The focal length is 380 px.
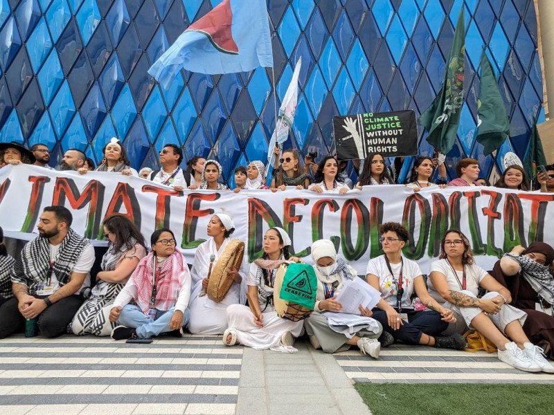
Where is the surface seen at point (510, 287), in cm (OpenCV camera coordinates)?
(233, 80, 375)

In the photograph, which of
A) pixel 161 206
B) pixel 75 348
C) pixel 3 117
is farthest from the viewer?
pixel 3 117

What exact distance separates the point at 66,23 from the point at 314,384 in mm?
11233

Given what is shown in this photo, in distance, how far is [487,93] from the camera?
5.96 meters

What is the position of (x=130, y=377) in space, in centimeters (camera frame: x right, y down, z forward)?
(-97, 112, 249)

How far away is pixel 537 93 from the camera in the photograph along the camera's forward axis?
10602mm

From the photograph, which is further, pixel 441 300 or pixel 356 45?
pixel 356 45

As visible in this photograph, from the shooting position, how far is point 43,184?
470cm

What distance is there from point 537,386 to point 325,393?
1.44 m

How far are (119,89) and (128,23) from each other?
73.3 inches

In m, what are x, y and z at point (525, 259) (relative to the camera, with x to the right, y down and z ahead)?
(2.43, 0.51, 3.70)

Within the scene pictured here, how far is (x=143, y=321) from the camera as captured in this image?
360 centimetres

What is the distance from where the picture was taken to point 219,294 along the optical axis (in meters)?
3.77

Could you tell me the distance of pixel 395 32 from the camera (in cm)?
1049

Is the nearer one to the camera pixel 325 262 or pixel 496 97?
pixel 325 262

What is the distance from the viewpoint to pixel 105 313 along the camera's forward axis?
3672 millimetres

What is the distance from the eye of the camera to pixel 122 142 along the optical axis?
9.63 m

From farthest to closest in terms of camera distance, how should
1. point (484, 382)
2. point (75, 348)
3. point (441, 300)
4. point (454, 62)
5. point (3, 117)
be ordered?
1. point (3, 117)
2. point (454, 62)
3. point (441, 300)
4. point (75, 348)
5. point (484, 382)

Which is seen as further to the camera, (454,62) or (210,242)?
(454,62)

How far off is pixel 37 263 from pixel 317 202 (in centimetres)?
316

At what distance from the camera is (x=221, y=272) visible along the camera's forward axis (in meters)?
3.70

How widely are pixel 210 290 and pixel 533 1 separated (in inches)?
505

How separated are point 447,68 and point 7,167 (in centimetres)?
629
